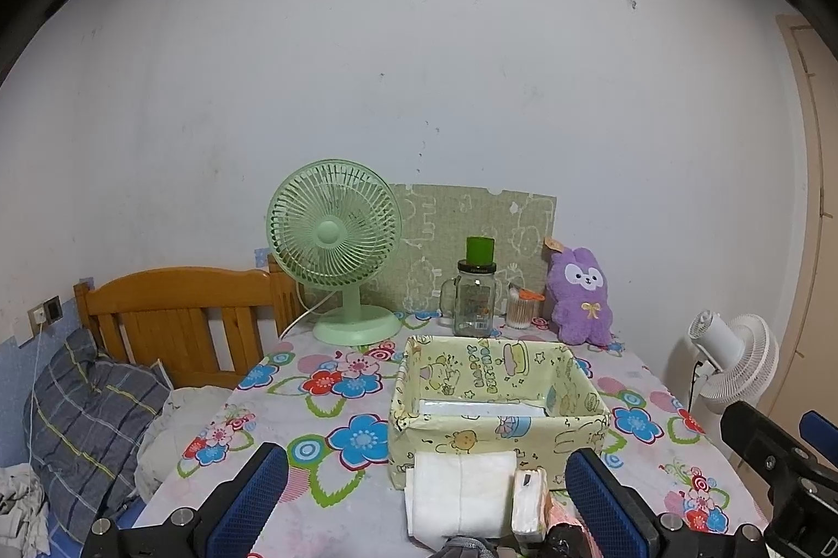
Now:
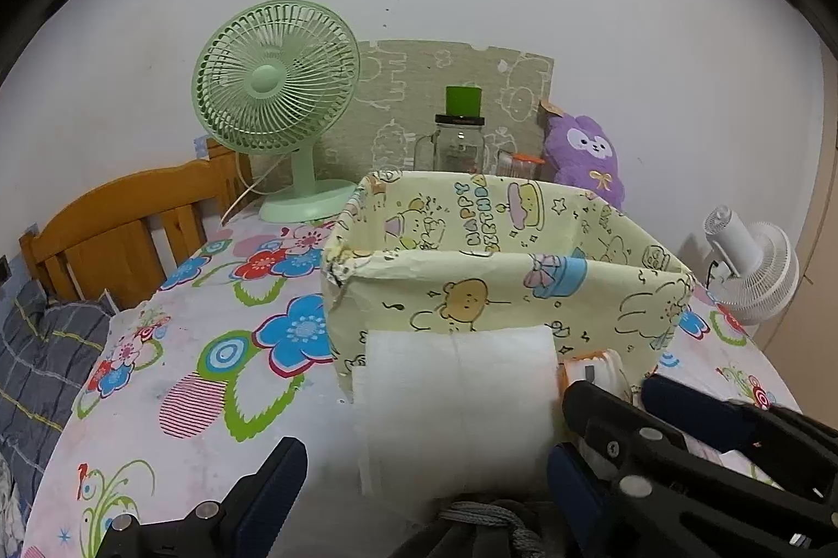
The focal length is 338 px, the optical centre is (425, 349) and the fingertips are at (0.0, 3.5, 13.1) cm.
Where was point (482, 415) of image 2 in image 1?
[471, 497]
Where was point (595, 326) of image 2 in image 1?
[541, 450]
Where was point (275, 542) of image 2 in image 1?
out of view
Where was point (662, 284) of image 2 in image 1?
[582, 424]
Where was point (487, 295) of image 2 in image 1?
[476, 437]
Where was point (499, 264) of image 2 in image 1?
[481, 422]
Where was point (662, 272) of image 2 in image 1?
[585, 417]
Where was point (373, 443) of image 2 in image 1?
[414, 512]
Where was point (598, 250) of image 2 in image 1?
[563, 390]
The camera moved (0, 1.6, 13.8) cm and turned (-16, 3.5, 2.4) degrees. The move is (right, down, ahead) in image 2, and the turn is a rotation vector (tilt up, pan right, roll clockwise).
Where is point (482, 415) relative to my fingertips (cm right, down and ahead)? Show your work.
In image 1: (471, 497)
Lens distortion: too large to triangulate
Depth by eye ≈ 12.3 cm
Right of the camera = (x - centre x) × depth / focal length = (482 - 425) × 12.3 / 338 = 2.1 cm
Down from the camera = (y - centre y) × depth / focal length = (415 - 349) × 12.3 / 338 = 2.4 cm
Offset = (right, down, depth) - fingertips = (2.1, 2.4, 12.3) - (0.0, 3.5, 13.1) = (2.1, -1.1, -0.8) cm
Between the fingers? maybe
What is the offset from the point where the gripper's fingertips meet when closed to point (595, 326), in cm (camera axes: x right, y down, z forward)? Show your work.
In image 1: (541, 450)
Lens distortion: small
With the camera's turn undone = (541, 450) rotated by (16, -3.5, -2.4) degrees = (516, 348)
Disparity in x = 516 - 595 = -79 px
Pixels from centre = 516 - 425 = 91 px
Depth = (focal length × move right - pixels from centre × move ahead) / disparity = (338 × 0 - 91 × 13.8) / (-79) = (0 - 1255.8) / (-79) = -1255.8 / (-79) = 15.9 cm
Right of the camera ≈ 8.8 cm
Down from the camera ≈ -1.2 cm
Offset = (right, down, depth) - fingertips = (8.8, -1.2, 15.9) - (0.0, 3.5, 13.1) = (8.8, -4.7, 2.8) cm
Between the fingers? no
